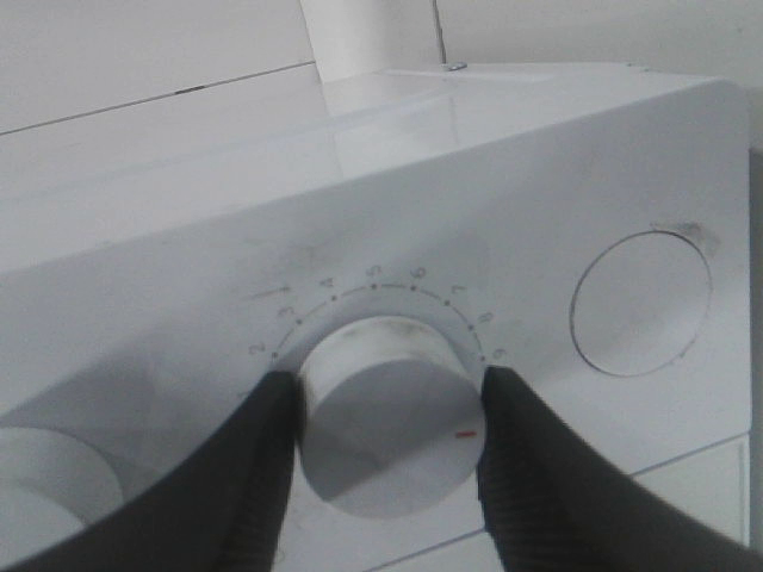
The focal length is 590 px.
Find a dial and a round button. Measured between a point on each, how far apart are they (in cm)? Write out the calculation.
Dial: at (384, 417), depth ≈ 10.7 cm
Round button: at (640, 304), depth ≈ 13.5 cm
Gap in the image plane ≈ 6.1 cm
Depth gap = 13.5 - 10.7 = 2.8 cm
Straight-line distance = √(gap in the image plane² + depth gap²) = √(6.1² + 2.8²) = 6.7 cm
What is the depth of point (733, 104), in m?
0.13
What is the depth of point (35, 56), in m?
0.68
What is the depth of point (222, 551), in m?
0.07
